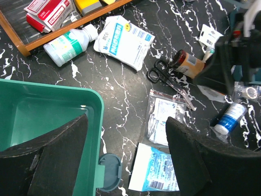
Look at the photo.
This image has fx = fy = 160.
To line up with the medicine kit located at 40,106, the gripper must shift left.
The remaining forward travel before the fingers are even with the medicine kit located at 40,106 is 10.0 cm.
